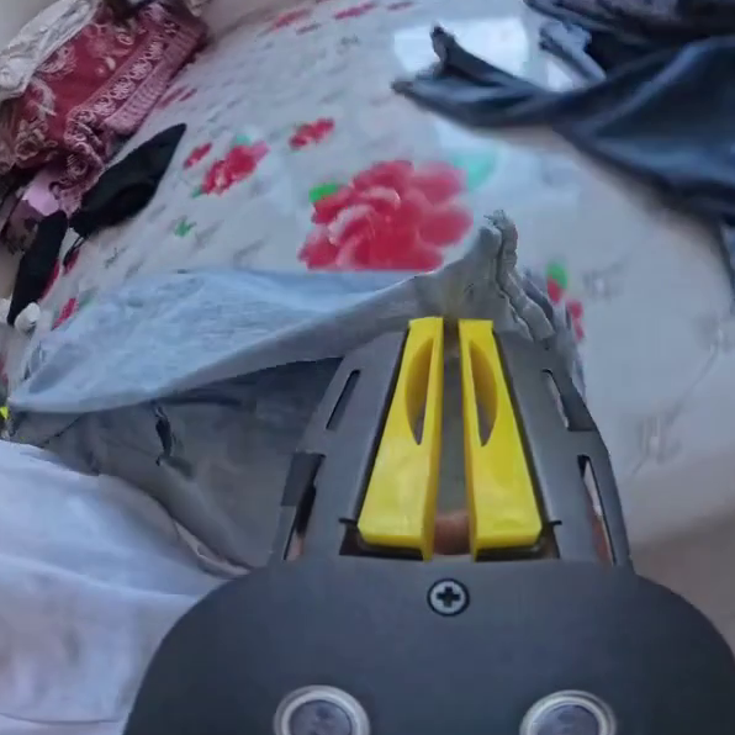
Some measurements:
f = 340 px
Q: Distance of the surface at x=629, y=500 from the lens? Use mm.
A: 176 mm
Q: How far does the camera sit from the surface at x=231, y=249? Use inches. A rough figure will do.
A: 16 in
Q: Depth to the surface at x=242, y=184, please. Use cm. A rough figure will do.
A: 47 cm
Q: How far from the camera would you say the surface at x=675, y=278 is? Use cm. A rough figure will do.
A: 20 cm
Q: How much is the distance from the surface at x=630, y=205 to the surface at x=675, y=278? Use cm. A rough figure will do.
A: 9 cm
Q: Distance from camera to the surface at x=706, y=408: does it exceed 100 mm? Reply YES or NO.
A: YES
